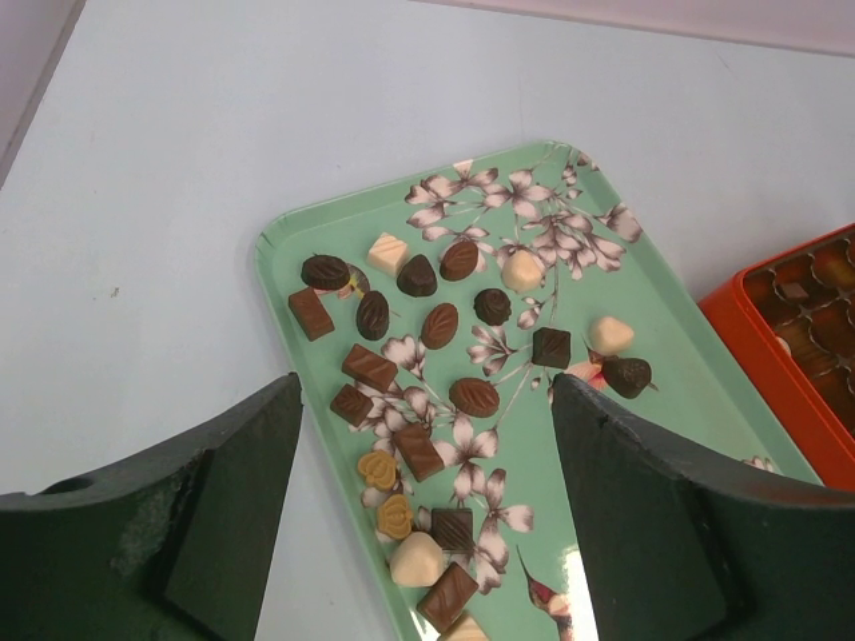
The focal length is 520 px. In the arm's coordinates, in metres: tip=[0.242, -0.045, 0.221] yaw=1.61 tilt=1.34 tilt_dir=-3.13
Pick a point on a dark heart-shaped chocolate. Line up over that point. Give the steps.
Dark heart-shaped chocolate: at (417, 277)
Going straight down, the gripper lands at: (392, 492)
Gap right in the image ~ 0.015 m
Gap up in the image ~ 0.156 m
Image right, in the arm's axes = (cos(yaw), sin(yaw)) = (cos(1.61), sin(1.61)) = (-0.039, 0.999)
Image up, in the arm's axes = (-sin(yaw), cos(yaw)) = (-0.999, -0.039)
Move = gap right * image right + gap up * image up = 0.015 * (-0.039, 0.999) + 0.156 * (-0.999, -0.039) = (-0.156, 0.009) m
Goal = tip + move = (0.242, -0.045) + (-0.156, 0.009) = (0.086, -0.036) m
Distance to move = sqrt((-0.156)**2 + 0.009**2) = 0.156 m
Lined up already (within 0.02 m)? 0.156 >= 0.02, so no
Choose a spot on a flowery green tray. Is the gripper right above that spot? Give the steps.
Flowery green tray: at (541, 199)
Going straight down, the gripper lands at: (392, 492)
Gap right in the image ~ 0.125 m
Gap up in the image ~ 0.250 m
Image right, in the arm's axes = (cos(yaw), sin(yaw)) = (cos(1.61), sin(1.61)) = (-0.039, 0.999)
Image up, in the arm's axes = (-sin(yaw), cos(yaw)) = (-0.999, -0.039)
Move = gap right * image right + gap up * image up = 0.125 * (-0.039, 0.999) + 0.250 * (-0.999, -0.039) = (-0.255, 0.115) m
Goal = tip + move = (0.242, -0.045) + (-0.255, 0.115) = (-0.013, 0.070) m
Distance to move = sqrt((-0.255)**2 + 0.115**2) = 0.280 m
Lined up (within 0.02 m)? 0.280 >= 0.02, so no
